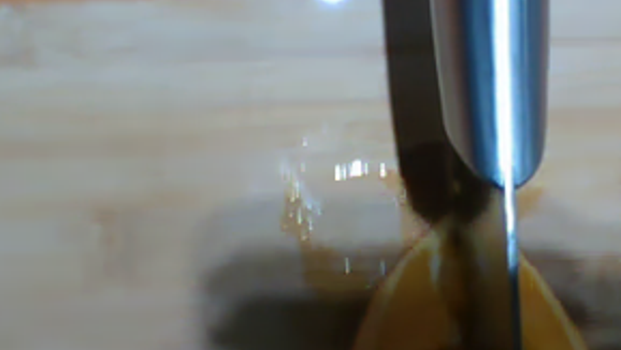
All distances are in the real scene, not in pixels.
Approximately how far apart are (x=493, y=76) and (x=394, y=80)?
0.227ft

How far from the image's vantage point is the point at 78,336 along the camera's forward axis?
253 millimetres

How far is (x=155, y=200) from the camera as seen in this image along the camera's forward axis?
0.25 metres

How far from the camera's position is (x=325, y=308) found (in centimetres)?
25.5

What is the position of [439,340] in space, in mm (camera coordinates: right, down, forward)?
(32, 41, 241)

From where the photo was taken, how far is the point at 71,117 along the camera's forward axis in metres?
0.25

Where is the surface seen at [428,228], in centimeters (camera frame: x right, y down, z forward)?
(3.1, 1.4, 25.3)

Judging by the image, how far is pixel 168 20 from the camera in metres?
0.25

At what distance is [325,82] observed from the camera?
9.99 inches

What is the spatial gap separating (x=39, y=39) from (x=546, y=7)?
131 mm

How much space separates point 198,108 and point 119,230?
3.8 centimetres

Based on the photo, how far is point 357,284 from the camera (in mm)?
255

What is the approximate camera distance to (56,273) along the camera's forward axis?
25.2 centimetres

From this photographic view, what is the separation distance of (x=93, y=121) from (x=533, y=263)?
121mm

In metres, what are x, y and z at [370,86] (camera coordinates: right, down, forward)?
(0.016, -0.023, 0.254)

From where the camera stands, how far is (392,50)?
0.835 feet

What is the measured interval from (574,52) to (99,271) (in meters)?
0.14

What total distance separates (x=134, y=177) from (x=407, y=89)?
7.5 centimetres
